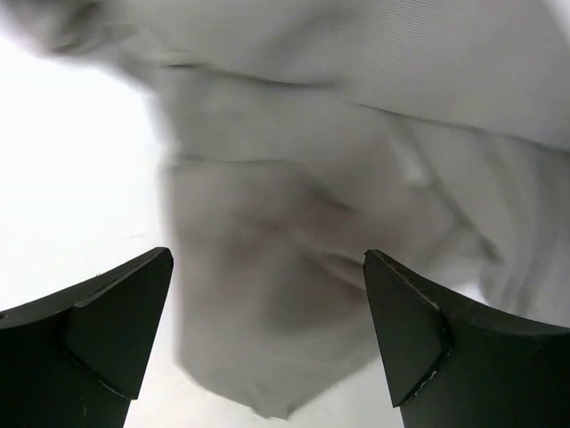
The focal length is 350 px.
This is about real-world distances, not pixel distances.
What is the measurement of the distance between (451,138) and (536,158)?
52 millimetres

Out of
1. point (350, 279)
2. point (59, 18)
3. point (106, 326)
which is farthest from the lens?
point (350, 279)

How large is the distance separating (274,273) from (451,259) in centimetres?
11.5

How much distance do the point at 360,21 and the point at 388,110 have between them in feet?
0.153

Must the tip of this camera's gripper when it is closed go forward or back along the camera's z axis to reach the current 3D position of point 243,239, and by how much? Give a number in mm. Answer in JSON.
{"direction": "forward", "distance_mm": 78}

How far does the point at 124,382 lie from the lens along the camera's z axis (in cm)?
10.8

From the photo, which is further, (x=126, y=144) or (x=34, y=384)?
(x=126, y=144)

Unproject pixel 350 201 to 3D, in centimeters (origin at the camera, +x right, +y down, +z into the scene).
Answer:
(4.4, -0.9, 21.3)

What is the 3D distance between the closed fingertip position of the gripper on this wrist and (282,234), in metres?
0.073

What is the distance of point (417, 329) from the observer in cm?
9.1

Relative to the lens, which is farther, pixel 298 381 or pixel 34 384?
pixel 298 381

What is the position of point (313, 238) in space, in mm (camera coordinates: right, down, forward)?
(22, 13, 220)

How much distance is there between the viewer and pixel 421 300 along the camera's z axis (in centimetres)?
8.9

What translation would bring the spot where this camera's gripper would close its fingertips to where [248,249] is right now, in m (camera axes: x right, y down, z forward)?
(-0.014, 0.004, 0.081)

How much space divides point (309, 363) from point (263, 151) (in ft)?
0.540

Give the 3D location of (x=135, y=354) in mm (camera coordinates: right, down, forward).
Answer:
(-48, 46, 116)

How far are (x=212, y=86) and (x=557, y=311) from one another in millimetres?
277

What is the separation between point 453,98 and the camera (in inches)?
7.27

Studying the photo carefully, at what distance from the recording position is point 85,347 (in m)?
0.087

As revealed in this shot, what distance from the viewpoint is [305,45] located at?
0.587 feet

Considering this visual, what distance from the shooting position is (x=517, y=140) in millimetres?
196

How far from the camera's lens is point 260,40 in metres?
0.180

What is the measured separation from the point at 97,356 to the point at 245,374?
0.204 m

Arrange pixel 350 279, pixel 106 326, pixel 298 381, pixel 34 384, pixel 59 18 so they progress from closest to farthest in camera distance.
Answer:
pixel 34 384 < pixel 106 326 < pixel 59 18 < pixel 350 279 < pixel 298 381

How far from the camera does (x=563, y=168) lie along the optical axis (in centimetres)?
20.3

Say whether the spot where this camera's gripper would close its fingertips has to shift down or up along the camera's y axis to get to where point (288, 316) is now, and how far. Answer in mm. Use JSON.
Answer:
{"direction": "down", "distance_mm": 54}

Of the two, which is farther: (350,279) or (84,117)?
(350,279)
